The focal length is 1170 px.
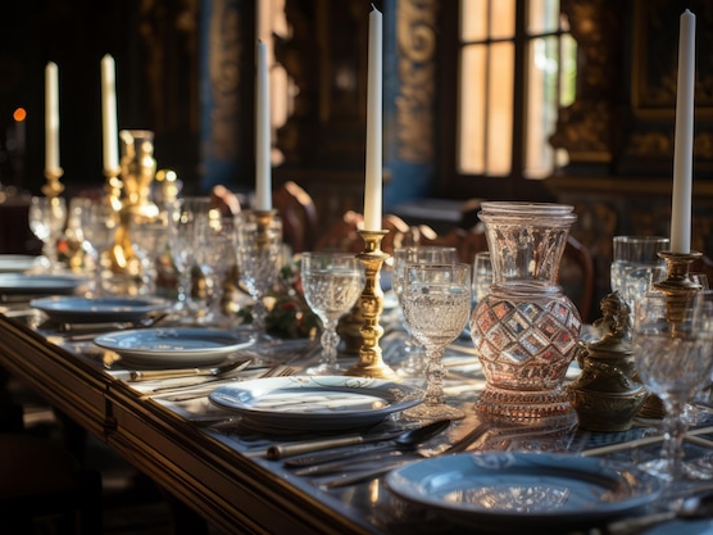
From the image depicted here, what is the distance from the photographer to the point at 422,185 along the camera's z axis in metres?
5.79

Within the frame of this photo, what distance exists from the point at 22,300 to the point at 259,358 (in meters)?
1.05

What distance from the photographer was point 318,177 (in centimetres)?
615

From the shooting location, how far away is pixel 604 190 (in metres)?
4.12

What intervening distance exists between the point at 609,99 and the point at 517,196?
1218mm

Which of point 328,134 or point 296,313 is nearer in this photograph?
point 296,313

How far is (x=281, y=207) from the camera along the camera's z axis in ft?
15.5

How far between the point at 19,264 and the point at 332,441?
2439 mm

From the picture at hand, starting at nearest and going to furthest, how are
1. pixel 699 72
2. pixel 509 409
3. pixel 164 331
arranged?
pixel 509 409 → pixel 164 331 → pixel 699 72

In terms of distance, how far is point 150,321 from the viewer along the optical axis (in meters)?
2.53

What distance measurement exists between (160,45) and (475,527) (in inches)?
295

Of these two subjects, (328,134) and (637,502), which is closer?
(637,502)

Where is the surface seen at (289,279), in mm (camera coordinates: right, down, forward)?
(-152, 26, 2643)

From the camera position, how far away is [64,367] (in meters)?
2.12

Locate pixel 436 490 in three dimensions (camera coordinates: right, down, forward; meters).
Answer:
(0.09, 0.24, 1.24)

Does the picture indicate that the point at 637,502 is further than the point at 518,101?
No

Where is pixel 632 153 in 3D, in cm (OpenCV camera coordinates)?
(96, -40, 405)

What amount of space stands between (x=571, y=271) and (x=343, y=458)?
2891mm

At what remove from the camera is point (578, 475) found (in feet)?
4.20

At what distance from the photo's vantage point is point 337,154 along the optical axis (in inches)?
241

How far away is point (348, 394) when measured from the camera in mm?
1692

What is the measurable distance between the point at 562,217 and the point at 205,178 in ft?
20.2

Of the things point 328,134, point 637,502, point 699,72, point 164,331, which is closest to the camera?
point 637,502
